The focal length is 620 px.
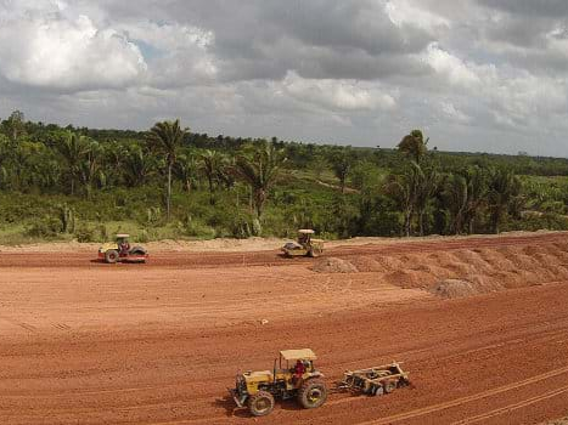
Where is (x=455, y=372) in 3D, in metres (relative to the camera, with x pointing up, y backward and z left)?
(-4.91, -19.15, -5.26)

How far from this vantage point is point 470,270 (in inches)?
1300

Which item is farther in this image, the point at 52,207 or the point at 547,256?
the point at 52,207

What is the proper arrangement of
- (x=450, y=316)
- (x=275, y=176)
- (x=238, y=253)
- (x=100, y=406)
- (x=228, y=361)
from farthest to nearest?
1. (x=275, y=176)
2. (x=238, y=253)
3. (x=450, y=316)
4. (x=228, y=361)
5. (x=100, y=406)

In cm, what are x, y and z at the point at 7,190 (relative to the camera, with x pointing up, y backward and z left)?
(240, -6476, 2944)

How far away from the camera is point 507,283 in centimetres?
3138

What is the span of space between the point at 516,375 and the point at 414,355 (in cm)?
311

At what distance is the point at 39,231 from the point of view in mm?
37991

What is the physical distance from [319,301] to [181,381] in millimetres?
10174

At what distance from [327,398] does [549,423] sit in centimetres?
577

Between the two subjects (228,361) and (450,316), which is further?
(450,316)

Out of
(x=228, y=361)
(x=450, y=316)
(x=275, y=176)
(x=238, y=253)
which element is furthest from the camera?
(x=275, y=176)

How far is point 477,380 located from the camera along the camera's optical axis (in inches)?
734

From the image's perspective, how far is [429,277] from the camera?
30565 mm

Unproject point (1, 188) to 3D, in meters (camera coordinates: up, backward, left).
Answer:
(2.55, -65.29, 30.34)

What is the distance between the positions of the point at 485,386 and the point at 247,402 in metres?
7.37

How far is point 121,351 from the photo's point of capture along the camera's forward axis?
18805 millimetres

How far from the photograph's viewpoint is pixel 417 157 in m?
52.3

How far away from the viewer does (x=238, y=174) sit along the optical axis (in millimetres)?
45630

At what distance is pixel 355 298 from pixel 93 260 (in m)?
13.7

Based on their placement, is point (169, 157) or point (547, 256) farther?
point (169, 157)

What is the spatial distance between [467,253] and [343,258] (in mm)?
7378

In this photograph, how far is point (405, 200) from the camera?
48.8 meters
